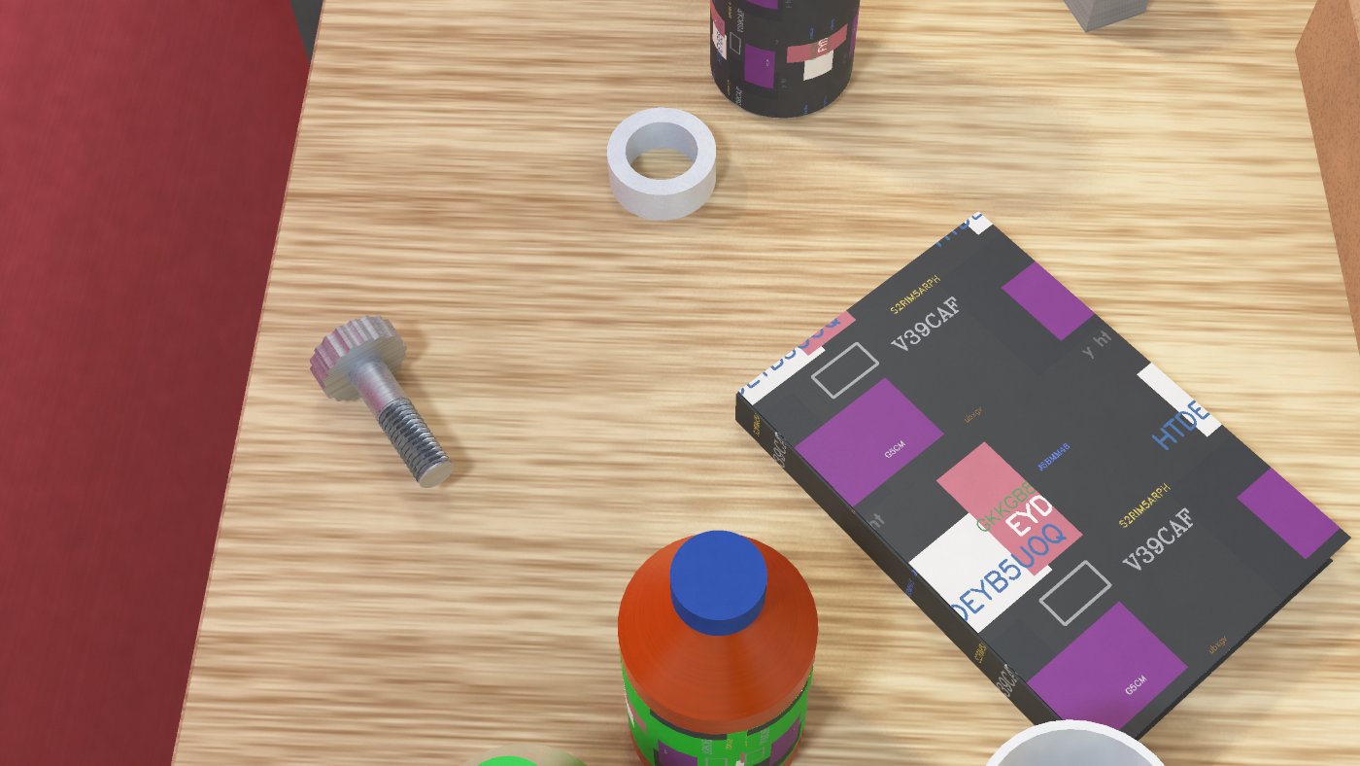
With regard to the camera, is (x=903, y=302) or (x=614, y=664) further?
(x=903, y=302)

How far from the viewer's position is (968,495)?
656 millimetres

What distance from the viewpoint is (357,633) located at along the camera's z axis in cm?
65.6

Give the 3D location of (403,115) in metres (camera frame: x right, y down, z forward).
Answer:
(-0.128, -0.123, 0.782)

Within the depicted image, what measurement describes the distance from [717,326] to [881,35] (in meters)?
0.179

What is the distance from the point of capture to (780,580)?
54.9cm

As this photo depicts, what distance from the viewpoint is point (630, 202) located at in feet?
2.447

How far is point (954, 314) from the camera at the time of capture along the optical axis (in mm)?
697

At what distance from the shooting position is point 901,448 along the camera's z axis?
66.7cm

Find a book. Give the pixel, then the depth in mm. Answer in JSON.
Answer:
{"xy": [1037, 484], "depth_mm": 658}

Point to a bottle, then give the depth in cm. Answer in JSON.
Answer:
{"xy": [717, 653], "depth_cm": 53.0}

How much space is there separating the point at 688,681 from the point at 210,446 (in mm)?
804

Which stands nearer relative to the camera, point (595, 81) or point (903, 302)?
point (903, 302)

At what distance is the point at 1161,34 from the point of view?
31.48 inches

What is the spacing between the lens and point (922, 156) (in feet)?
2.513

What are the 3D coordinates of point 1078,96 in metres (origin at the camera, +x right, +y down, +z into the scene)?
(0.184, -0.132, 0.782)

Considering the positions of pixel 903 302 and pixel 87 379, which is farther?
pixel 87 379

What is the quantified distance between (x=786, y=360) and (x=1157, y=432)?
14.9cm

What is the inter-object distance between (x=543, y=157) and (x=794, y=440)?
19.2 centimetres
